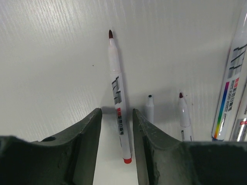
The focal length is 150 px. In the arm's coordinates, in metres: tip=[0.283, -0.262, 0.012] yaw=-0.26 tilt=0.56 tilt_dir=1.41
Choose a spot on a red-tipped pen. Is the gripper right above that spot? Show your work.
Red-tipped pen: pixel (117, 92)
Where the gripper would land: (124, 112)
Offset right in the image ≈ -0.006 m
Offset up in the image ≈ 0.021 m
Image right, in the arm's axes = (cos(yaw), sin(yaw)) = (cos(-0.26), sin(-0.26)) = (0.966, -0.257)
Image up, in the arm's axes = (-sin(yaw), cos(yaw)) = (0.257, 0.966)
Move = offset right × image right + offset up × image up = -0.006 × (0.966, -0.257) + 0.021 × (0.257, 0.966) = (0.000, 0.022) m
Target = tip + move = (0.283, -0.262) + (0.000, 0.022) = (0.283, -0.240) m
Distance to move = √(0.000² + 0.022²) = 0.022 m
Lined up (within 0.02 m)? 0.022 ≥ 0.02, so no
